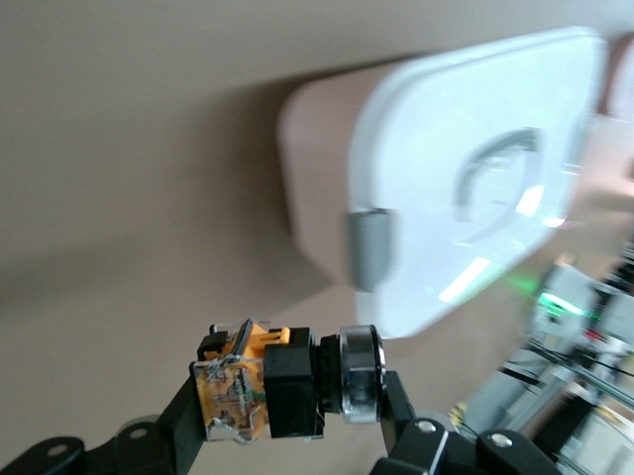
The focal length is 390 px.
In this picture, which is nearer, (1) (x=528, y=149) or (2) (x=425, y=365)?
(1) (x=528, y=149)

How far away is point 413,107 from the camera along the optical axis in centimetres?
25.0

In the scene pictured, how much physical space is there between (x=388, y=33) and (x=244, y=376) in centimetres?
39.6

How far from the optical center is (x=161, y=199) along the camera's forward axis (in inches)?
13.01

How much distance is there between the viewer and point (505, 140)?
1.096 feet

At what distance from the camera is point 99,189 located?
0.299 m

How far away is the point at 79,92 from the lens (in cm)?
26.8

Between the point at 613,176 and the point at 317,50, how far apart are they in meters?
1.027

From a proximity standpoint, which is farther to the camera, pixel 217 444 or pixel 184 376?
pixel 217 444

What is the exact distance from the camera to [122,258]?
329 mm

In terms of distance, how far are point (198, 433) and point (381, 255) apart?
0.600 feet

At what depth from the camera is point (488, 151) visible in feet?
1.065

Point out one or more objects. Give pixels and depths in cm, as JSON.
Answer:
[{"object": "orange switch", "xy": [287, 381], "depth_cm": 12.7}]

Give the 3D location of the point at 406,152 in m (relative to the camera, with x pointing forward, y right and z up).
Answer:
(0.262, 0.059, 0.061)

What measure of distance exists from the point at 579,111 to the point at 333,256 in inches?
11.96

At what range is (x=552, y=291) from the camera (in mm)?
1030

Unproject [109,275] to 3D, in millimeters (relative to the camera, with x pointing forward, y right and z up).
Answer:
(327, -180, -29)

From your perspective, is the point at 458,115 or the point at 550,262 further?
the point at 550,262
